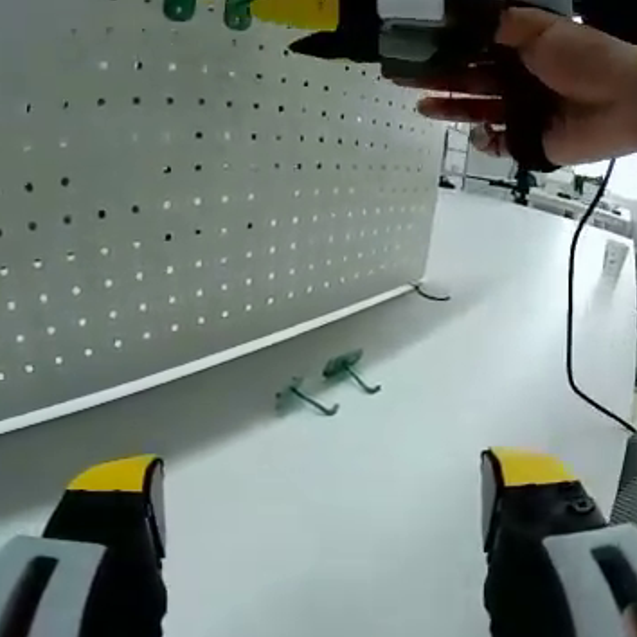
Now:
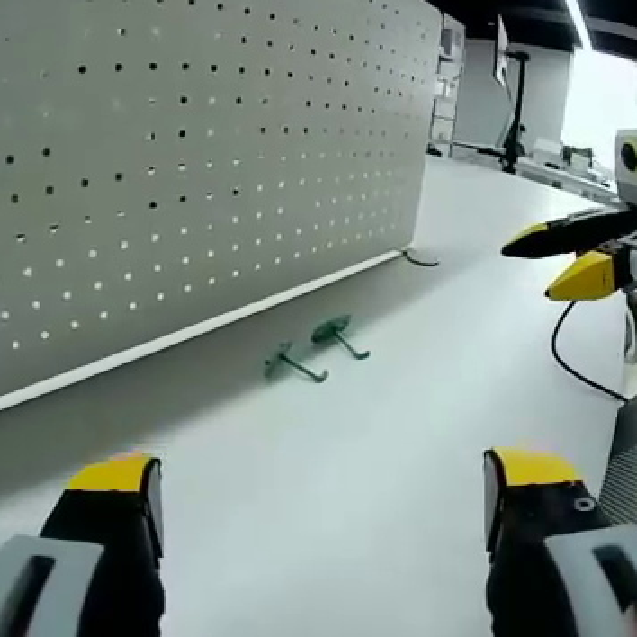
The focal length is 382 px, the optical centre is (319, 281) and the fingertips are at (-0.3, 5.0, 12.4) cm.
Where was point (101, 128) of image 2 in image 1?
[119, 160]
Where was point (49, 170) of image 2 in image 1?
[67, 199]
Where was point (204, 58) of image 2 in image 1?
[219, 94]
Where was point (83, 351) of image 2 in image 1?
[97, 378]
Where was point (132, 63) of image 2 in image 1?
[149, 97]
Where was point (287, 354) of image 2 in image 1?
[299, 387]
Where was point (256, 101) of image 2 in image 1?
[270, 137]
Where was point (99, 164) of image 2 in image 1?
[117, 196]
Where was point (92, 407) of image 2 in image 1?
[104, 432]
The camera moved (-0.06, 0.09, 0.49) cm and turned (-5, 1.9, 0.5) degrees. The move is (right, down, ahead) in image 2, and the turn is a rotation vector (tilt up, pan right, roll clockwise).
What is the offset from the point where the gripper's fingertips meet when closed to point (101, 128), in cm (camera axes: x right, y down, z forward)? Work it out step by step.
In image 1: (119, 160)
Lens distortion: too large to triangulate
Depth by eye ~ 21.0 cm
Right of the camera ~ -14.5 cm
Down from the camera ~ -10.2 cm
Offset = (right, down, depth) - fingertips = (-14.5, -10.2, 21.0) - (-0.3, 5.0, 12.4) = (-14.2, -15.2, 8.6) cm
Between the fingers? no
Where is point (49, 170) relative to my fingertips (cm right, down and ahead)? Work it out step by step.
In image 1: (67, 199)
Lens distortion: too large to triangulate
Depth by eye ~ 19.4 cm
Right of the camera ~ -17.5 cm
Down from the camera ~ -7.2 cm
Offset = (right, down, depth) - fingertips = (-17.5, -7.2, 19.4) - (-0.3, 5.0, 12.4) = (-17.2, -12.2, 7.0) cm
Between the fingers? no
